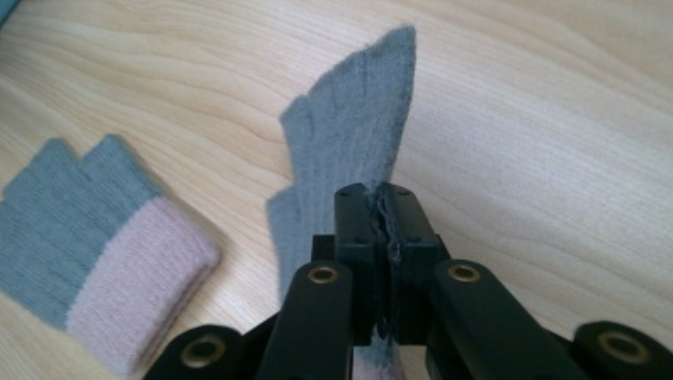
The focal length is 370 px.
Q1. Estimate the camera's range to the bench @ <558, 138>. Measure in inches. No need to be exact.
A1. 7 in

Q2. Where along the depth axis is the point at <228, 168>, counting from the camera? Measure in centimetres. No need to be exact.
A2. 21 cm

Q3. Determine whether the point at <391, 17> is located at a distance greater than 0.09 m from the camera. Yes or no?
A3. yes

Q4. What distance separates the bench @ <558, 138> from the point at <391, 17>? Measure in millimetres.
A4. 111 mm

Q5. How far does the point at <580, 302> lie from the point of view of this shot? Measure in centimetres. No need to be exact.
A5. 16 cm

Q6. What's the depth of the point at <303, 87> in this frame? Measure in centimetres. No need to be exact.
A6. 21 cm

